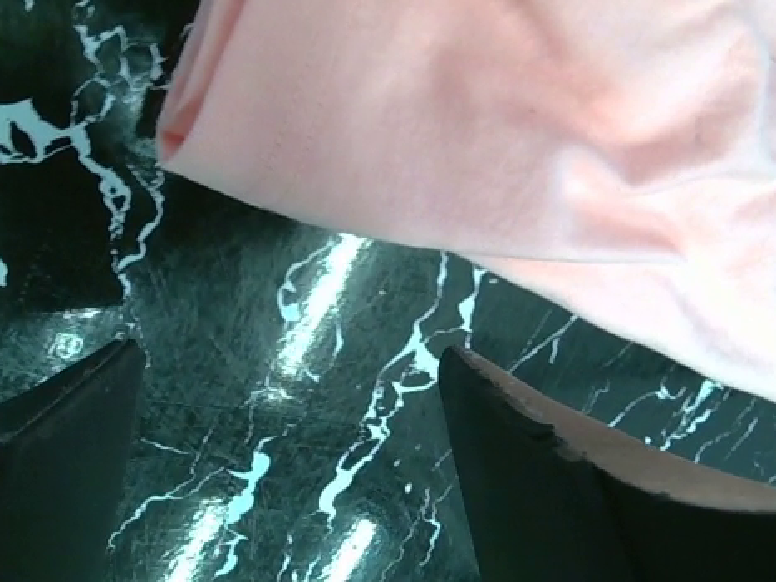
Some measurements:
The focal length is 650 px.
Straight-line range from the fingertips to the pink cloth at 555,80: 0.100 m.
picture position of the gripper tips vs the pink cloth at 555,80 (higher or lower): Lower.
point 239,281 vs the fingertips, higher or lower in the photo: Higher.
